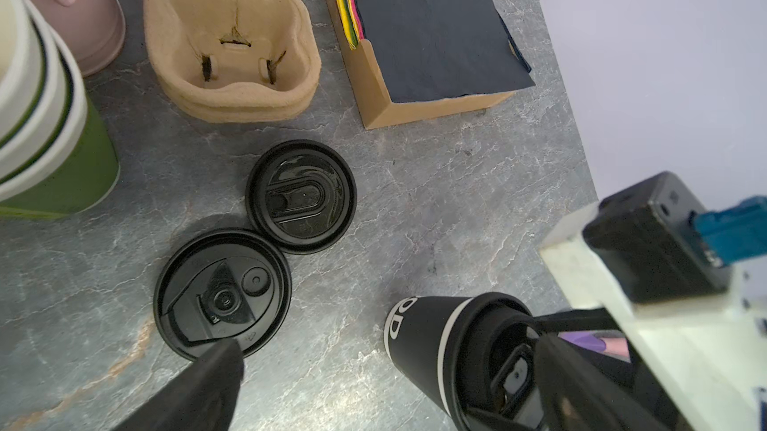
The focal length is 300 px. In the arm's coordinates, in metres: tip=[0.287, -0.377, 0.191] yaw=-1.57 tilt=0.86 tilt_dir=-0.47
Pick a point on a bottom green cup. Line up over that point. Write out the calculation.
Bottom green cup: at (83, 181)
Where the gripper would land: (282, 312)
Gap right in the image ≈ -0.116 m
Gap up in the image ≈ 0.069 m
Image right, in the arm's axes = (cos(yaw), sin(yaw)) = (cos(-1.57), sin(-1.57)) = (0.001, -1.000)
Image up, in the arm's axes = (-sin(yaw), cos(yaw)) = (1.000, 0.001)
Move = gap right * image right + gap up * image up = -0.116 * (0.001, -1.000) + 0.069 * (1.000, 0.001) = (0.069, 0.116) m
New position = tip + move = (0.287, -0.377) + (0.069, 0.116) = (0.356, -0.261) m
Distance to move = sqrt(0.069^2 + 0.116^2) = 0.135 m
Lined up to begin with (within 0.02 m)? 0.135 >= 0.02, so no
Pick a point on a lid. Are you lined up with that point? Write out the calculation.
Lid: at (224, 282)
Where the gripper would land: (282, 312)
Gap right in the image ≈ -0.042 m
Gap up in the image ≈ 0.021 m
Image right, in the arm's axes = (cos(yaw), sin(yaw)) = (cos(-1.57), sin(-1.57)) = (0.001, -1.000)
Image up, in the arm's axes = (-sin(yaw), cos(yaw)) = (1.000, 0.001)
Move = gap right * image right + gap up * image up = -0.042 * (0.001, -1.000) + 0.021 * (1.000, 0.001) = (0.021, 0.042) m
New position = tip + move = (0.287, -0.377) + (0.021, 0.042) = (0.308, -0.335) m
Distance to move = sqrt(0.021^2 + 0.042^2) = 0.047 m
Lined up (within 0.02 m)? 0.047 >= 0.02, so no
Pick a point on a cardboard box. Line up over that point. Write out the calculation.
Cardboard box: at (381, 112)
Where the gripper would land: (282, 312)
Gap right in the image ≈ 0.069 m
Gap up in the image ≈ 0.161 m
Image right, in the arm's axes = (cos(yaw), sin(yaw)) = (cos(-1.57), sin(-1.57)) = (0.001, -1.000)
Image up, in the arm's axes = (-sin(yaw), cos(yaw)) = (1.000, 0.001)
Move = gap right * image right + gap up * image up = 0.069 * (0.001, -1.000) + 0.161 * (1.000, 0.001) = (0.161, -0.069) m
New position = tip + move = (0.287, -0.377) + (0.161, -0.069) = (0.448, -0.446) m
Distance to move = sqrt(0.161^2 + (-0.069)^2) = 0.175 m
Lined up to begin with (within 0.02 m)? 0.175 >= 0.02, so no
